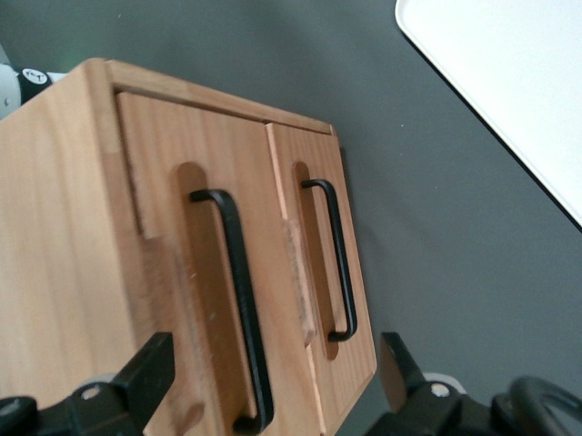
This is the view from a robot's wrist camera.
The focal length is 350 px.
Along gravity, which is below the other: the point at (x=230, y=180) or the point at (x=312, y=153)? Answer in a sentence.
It's the point at (x=312, y=153).
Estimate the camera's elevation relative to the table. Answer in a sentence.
It's 17.6 inches up.
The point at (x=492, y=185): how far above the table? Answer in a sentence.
It's 0.0 inches up.
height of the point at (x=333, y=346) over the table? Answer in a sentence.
Its height is 5.0 inches.
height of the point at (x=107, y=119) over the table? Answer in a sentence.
Its height is 12.8 inches.
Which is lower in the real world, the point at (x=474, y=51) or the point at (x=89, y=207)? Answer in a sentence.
It's the point at (x=474, y=51).
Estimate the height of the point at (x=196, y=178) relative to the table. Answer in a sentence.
Its height is 10.6 inches.
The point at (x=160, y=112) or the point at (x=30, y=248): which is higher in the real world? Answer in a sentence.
It's the point at (x=30, y=248).
